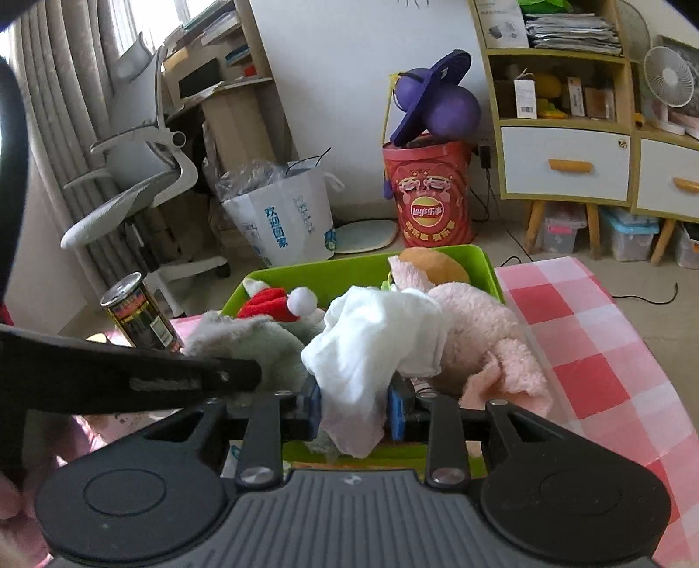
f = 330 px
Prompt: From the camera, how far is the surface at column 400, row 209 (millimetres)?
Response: 979 mm

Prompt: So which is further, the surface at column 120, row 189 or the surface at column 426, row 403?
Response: the surface at column 120, row 189

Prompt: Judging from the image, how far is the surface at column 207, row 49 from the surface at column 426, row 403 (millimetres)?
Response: 1738 mm

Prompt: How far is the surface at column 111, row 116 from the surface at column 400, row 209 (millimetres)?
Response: 1431 mm

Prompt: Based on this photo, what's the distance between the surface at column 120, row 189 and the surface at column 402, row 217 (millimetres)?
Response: 1195 mm

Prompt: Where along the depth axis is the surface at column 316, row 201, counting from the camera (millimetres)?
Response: 1029 mm

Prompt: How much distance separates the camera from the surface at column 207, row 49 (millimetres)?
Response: 1080 mm

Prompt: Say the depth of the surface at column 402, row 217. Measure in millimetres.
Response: 993 mm

